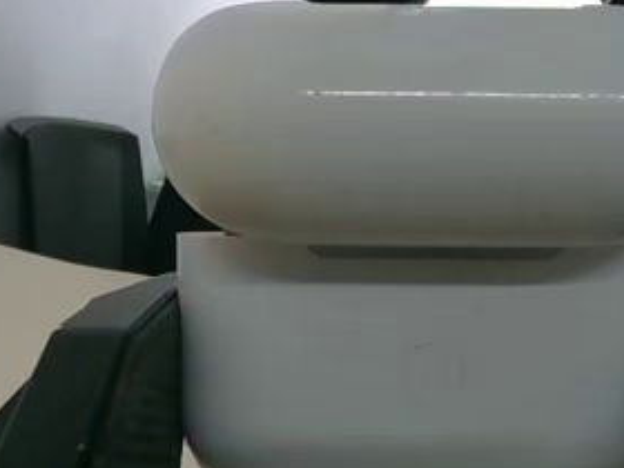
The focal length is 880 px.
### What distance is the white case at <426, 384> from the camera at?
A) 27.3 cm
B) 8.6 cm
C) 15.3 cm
B

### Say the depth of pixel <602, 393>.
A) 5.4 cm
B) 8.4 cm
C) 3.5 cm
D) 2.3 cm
B

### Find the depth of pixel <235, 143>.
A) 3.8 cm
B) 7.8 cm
B

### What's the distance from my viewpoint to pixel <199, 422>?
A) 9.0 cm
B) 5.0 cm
A

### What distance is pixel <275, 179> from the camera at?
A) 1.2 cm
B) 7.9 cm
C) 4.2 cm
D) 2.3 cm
B

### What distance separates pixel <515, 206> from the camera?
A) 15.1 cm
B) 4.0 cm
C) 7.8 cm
C

